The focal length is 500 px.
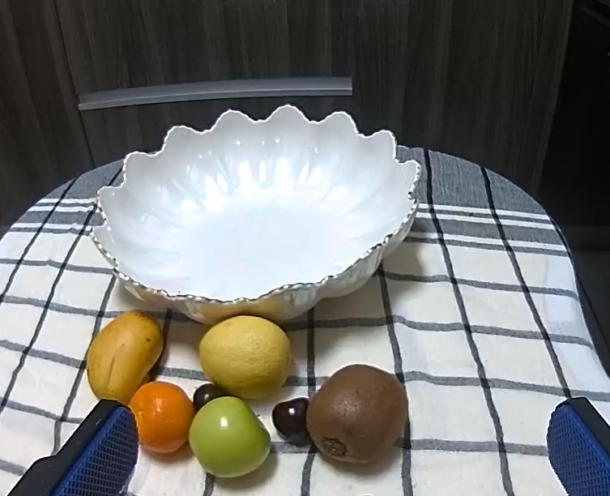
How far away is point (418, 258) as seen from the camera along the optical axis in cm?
43.2

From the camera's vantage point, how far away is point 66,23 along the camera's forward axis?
0.852 m

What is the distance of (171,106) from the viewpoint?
0.966m

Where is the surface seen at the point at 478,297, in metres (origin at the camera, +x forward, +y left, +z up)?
(0.390, -0.141, -0.041)

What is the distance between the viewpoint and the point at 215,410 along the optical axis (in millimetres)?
274

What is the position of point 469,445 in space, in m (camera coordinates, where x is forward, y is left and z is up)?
(0.287, -0.103, -0.125)

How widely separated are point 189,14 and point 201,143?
0.472 metres

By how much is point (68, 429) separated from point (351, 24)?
2.583ft

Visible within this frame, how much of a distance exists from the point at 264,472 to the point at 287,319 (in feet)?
0.362

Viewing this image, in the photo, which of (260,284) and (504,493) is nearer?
(504,493)

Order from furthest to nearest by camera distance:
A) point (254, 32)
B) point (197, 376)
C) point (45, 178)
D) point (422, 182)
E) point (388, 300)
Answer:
point (45, 178)
point (254, 32)
point (422, 182)
point (388, 300)
point (197, 376)

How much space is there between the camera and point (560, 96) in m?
0.821

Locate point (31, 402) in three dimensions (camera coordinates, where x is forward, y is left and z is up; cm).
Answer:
(32.7, 21.0, -11.5)

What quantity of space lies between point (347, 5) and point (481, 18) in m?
0.243

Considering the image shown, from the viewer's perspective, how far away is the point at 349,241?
0.440 meters

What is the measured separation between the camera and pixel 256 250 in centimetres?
44.3

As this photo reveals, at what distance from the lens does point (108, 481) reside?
93 millimetres

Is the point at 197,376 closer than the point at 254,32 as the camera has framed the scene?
Yes

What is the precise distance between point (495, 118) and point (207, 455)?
87.3cm

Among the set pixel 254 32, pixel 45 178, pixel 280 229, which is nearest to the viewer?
pixel 280 229

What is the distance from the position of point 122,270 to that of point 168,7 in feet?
2.183

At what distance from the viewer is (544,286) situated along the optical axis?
39.3cm

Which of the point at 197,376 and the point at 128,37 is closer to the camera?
the point at 197,376
